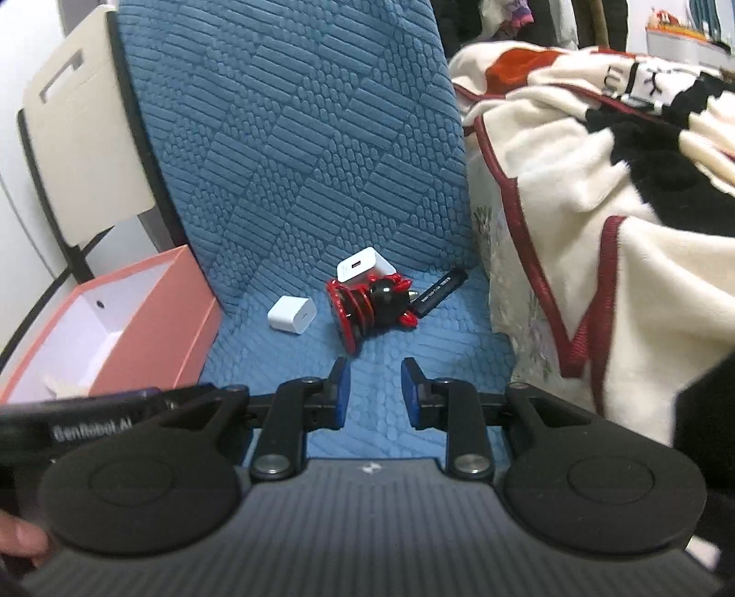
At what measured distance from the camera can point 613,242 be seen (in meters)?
0.133

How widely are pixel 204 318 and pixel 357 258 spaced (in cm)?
22.1

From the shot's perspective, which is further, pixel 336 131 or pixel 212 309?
pixel 212 309

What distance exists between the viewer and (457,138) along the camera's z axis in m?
0.330

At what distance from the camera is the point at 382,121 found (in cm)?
32.6

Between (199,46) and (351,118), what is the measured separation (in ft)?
0.668

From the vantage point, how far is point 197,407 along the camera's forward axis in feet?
0.246

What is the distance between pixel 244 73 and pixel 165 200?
201 millimetres

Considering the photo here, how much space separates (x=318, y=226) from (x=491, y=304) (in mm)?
219

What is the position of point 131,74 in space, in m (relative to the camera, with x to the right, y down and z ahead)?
(-0.302, -0.259, 0.273)

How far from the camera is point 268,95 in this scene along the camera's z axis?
312 mm

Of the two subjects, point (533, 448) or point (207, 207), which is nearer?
point (533, 448)

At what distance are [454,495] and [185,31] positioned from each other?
44.8 centimetres

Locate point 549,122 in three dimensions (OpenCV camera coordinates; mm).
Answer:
(164, -150, 257)

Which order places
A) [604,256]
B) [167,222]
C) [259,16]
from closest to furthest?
[604,256] < [259,16] < [167,222]

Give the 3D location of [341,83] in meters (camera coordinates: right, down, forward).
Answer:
(-0.034, -0.208, 0.304)

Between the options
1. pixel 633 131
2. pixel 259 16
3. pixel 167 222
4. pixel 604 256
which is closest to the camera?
pixel 604 256

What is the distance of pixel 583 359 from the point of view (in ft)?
0.455

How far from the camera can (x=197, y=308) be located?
395 mm

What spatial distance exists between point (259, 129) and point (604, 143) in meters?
0.335

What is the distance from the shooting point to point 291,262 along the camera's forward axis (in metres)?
0.423

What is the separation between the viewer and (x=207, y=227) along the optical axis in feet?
1.282

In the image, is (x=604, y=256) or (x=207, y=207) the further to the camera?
(x=207, y=207)
